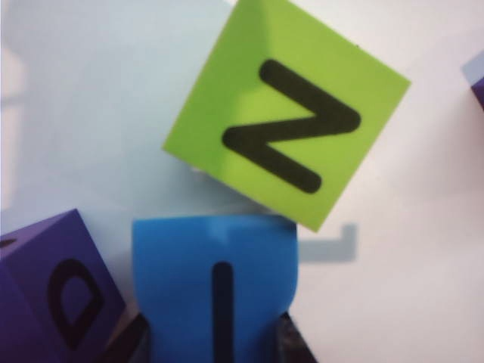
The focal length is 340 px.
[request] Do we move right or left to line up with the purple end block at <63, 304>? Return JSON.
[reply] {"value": "left"}
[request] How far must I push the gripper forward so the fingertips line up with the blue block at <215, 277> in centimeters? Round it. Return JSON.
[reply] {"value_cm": 1}
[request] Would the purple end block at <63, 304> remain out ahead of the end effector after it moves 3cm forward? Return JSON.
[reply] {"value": false}
